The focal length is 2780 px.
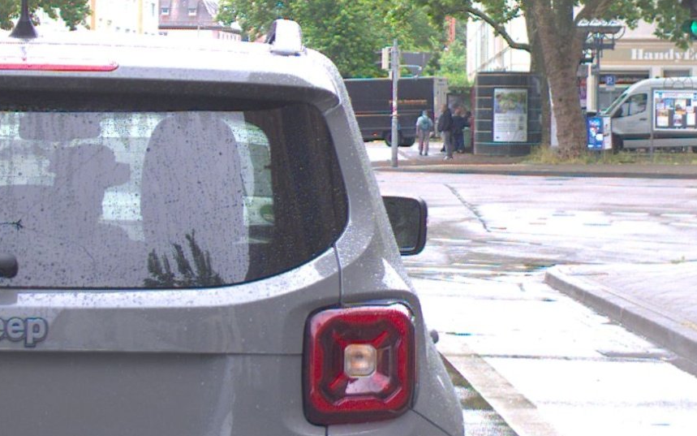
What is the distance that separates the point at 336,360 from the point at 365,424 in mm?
160

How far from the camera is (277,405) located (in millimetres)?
4983

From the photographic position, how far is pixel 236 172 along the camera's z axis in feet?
16.6

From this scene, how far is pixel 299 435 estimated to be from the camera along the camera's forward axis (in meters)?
4.96

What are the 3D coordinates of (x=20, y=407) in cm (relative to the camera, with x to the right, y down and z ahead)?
(-59, 34, 498)

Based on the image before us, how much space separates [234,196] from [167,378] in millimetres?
353

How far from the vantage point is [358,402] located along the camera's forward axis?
5.07m

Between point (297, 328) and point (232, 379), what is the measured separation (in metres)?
0.16

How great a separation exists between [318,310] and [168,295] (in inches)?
10.9

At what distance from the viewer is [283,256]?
515 cm

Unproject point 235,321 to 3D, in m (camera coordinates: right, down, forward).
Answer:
(-0.20, 0.18, 4.96)

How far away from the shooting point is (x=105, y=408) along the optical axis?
5004 mm

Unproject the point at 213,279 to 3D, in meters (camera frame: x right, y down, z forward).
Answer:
(-0.24, 0.11, 4.98)

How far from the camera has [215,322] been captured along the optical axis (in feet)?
16.2

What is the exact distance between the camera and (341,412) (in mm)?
5103

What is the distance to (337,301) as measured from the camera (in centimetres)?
506

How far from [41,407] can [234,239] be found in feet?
1.50
